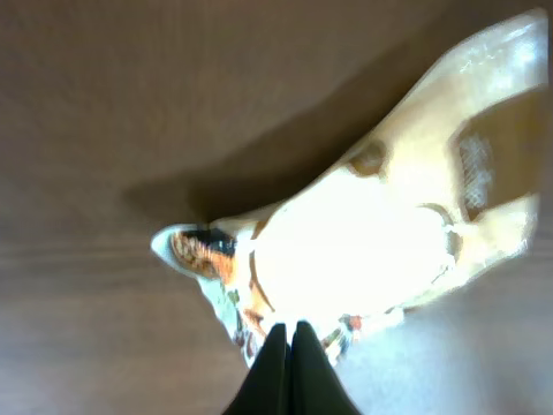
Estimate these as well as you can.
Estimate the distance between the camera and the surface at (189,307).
~23.7 centimeters

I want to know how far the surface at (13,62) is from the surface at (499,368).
~42.2 centimeters

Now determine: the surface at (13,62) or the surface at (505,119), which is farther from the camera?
The surface at (505,119)

